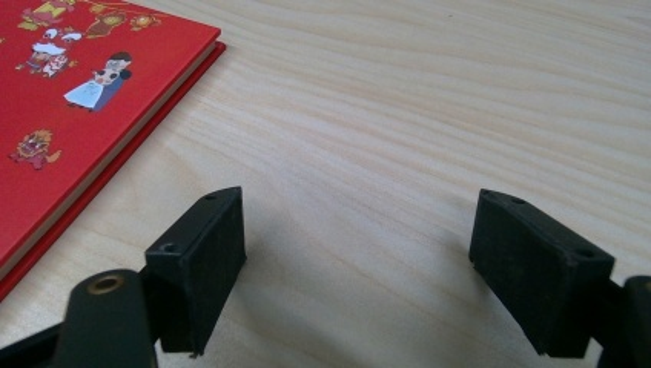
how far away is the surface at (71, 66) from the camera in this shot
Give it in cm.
Depth: 13.1 centimeters.
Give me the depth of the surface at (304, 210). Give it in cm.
11.2 centimeters or so.
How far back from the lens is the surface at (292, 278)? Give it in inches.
The surface at (292, 278) sits about 4.0 inches away.
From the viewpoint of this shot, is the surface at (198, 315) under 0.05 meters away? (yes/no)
no
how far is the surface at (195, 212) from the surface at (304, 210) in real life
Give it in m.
The distance is about 0.044 meters.
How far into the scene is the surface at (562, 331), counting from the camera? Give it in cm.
Close to 6.1 centimeters.
